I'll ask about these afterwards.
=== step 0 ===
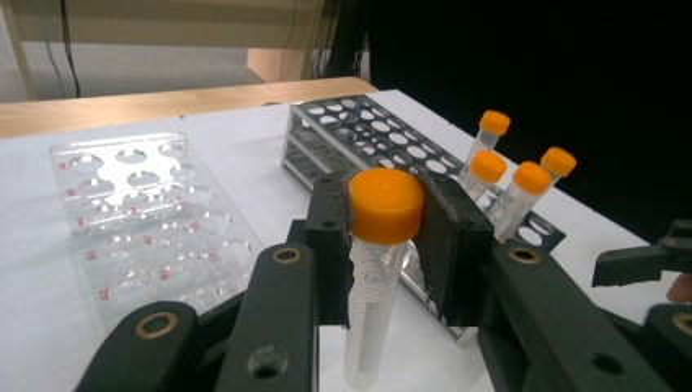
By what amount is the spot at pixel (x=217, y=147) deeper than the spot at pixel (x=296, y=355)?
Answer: Along the depth axis, the spot at pixel (x=217, y=147) lies beyond the spot at pixel (x=296, y=355) by 0.323m.
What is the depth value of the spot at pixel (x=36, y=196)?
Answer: The spot at pixel (x=36, y=196) is at a depth of 0.265m.
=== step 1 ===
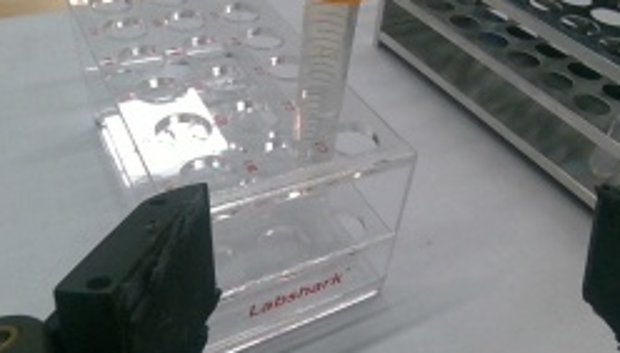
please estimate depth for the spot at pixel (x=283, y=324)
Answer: Relative to the camera, the spot at pixel (x=283, y=324) sits at a depth of 0.197m.
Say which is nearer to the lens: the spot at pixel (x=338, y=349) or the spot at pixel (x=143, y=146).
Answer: When the spot at pixel (x=338, y=349) and the spot at pixel (x=143, y=146) are compared by distance to the camera, the closer is the spot at pixel (x=143, y=146).
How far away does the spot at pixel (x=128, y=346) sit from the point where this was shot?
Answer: The camera depth at the spot at pixel (x=128, y=346) is 0.067m.
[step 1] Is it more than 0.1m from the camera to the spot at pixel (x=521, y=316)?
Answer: yep
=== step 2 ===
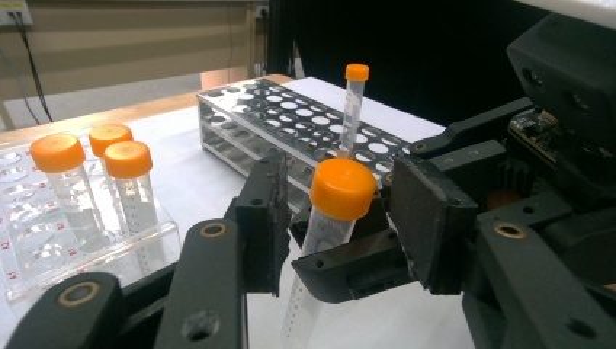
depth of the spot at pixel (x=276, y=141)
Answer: The spot at pixel (x=276, y=141) has a depth from the camera of 0.284m.
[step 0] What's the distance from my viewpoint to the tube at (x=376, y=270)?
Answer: The depth of the tube at (x=376, y=270) is 0.104m.
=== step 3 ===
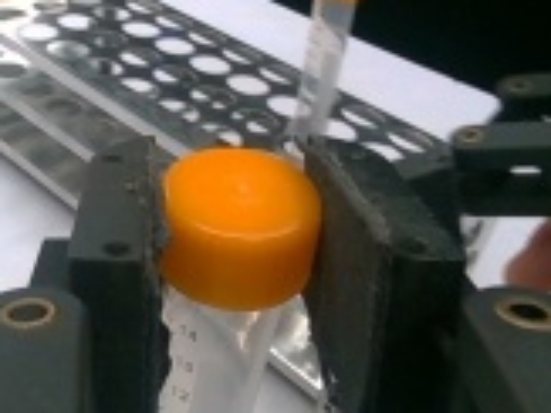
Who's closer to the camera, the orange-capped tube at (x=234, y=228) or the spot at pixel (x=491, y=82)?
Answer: Of the orange-capped tube at (x=234, y=228) and the spot at pixel (x=491, y=82), the lower depth value goes to the orange-capped tube at (x=234, y=228).
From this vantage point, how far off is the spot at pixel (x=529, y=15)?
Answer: The camera depth at the spot at pixel (x=529, y=15) is 1.137m.
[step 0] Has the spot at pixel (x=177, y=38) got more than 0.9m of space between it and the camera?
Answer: yep
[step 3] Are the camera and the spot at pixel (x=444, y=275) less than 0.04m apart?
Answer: nope
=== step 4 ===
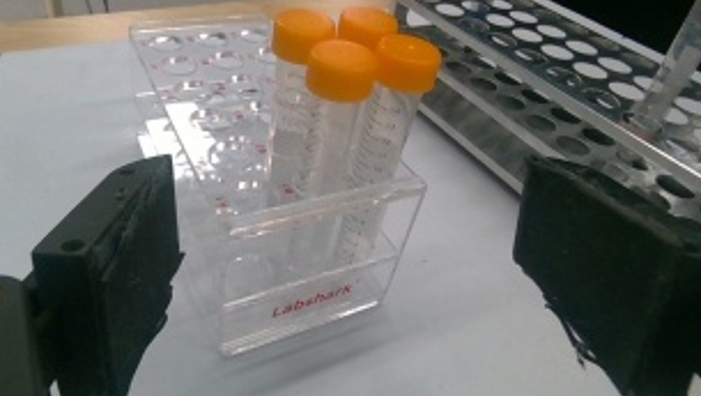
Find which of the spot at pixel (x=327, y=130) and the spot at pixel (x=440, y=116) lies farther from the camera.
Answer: Of the spot at pixel (x=327, y=130) and the spot at pixel (x=440, y=116), the more remote from the camera is the spot at pixel (x=440, y=116).
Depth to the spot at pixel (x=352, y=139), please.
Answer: The spot at pixel (x=352, y=139) appears at a camera distance of 0.171m.
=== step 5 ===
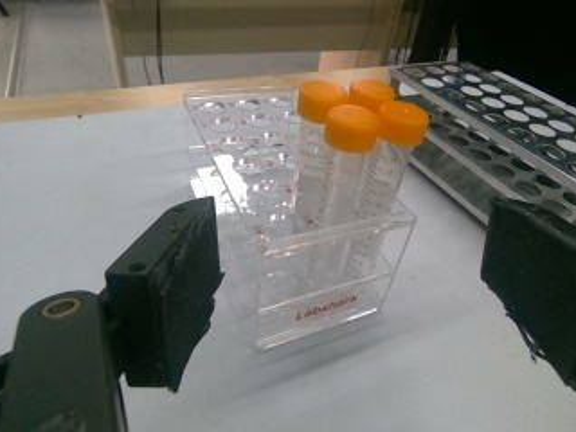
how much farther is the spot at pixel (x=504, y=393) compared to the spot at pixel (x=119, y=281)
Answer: Measured from the camera, the spot at pixel (x=504, y=393) sits behind the spot at pixel (x=119, y=281) by 0.128m.
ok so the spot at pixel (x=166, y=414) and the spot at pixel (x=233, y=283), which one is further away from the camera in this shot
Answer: Comparing how far the spot at pixel (x=166, y=414) and the spot at pixel (x=233, y=283) are from the camera, the farther is the spot at pixel (x=233, y=283).
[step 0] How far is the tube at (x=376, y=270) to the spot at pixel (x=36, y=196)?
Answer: Between the tube at (x=376, y=270) and the spot at pixel (x=36, y=196), the distance is 0.291m.
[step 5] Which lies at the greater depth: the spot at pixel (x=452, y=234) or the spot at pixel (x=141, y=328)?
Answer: When the spot at pixel (x=452, y=234) and the spot at pixel (x=141, y=328) are compared by camera distance, the farther is the spot at pixel (x=452, y=234).
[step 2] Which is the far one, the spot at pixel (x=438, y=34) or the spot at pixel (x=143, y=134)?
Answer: Comparing the spot at pixel (x=438, y=34) with the spot at pixel (x=143, y=134), the object at greater depth is the spot at pixel (x=438, y=34).
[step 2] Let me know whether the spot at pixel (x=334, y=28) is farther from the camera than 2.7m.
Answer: nope
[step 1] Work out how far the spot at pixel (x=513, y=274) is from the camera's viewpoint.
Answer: The spot at pixel (x=513, y=274) is at a depth of 0.229m.
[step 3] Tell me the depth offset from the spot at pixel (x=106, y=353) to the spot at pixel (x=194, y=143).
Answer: Seen from the camera, the spot at pixel (x=194, y=143) lies further off than the spot at pixel (x=106, y=353) by about 0.203m.
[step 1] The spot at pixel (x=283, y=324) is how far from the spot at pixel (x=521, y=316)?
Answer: distance from the spot at pixel (x=521, y=316) to the spot at pixel (x=283, y=324) is roughly 0.096m
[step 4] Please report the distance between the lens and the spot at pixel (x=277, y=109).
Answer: In camera coordinates, the spot at pixel (x=277, y=109) has a depth of 0.177m.
